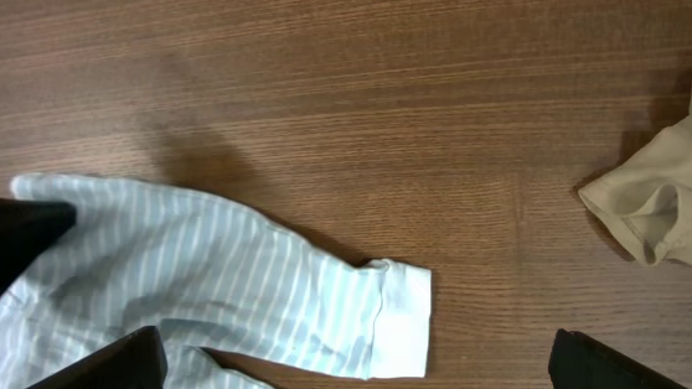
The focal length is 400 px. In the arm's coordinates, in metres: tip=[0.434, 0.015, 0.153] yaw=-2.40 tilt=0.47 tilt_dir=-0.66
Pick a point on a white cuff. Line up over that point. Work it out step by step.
White cuff: pixel (399, 349)
Going straight down, the gripper lands at: (389, 263)
Offset right in the picture: about 0.007 m
Offset up in the picture: about -0.054 m
Picture right, in the arm's axes = (cos(yaw), sin(yaw)) = (cos(-2.40), sin(-2.40)) = (-0.737, -0.675)
Picture up, in the arm's axes = (-sin(yaw), cos(yaw)) = (0.675, -0.737)
Move = offset right * picture right + offset up * picture up = 0.007 * (-0.737, -0.675) + (-0.054) * (0.675, -0.737) = (-0.042, 0.035) m
Target = tip + move = (0.434, 0.015) + (-0.042, 0.035) = (0.392, 0.050) m
Length of the move = sqrt((-0.042)^2 + 0.035^2) = 0.055 m
Already lined up (within 0.02 m)? 0.055 >= 0.02, so no
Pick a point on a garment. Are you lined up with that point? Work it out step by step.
Garment: pixel (170, 259)
Going straight down, the gripper lands at: (389, 263)
Offset right in the picture: about -0.150 m
Offset up in the picture: about -0.001 m
Picture right, in the arm's axes = (cos(yaw), sin(yaw)) = (cos(-2.40), sin(-2.40)) = (-0.737, -0.675)
Picture up, in the arm's axes = (-sin(yaw), cos(yaw)) = (0.675, -0.737)
Move = offset right * picture right + offset up * picture up = -0.150 * (-0.737, -0.675) + (-0.001) * (0.675, -0.737) = (0.110, 0.102) m
Target = tip + move = (0.434, 0.015) + (0.110, 0.102) = (0.544, 0.117) m
Length of the move = sqrt(0.110^2 + 0.102^2) = 0.150 m
Lined up (within 0.02 m)? 0.150 >= 0.02, so no
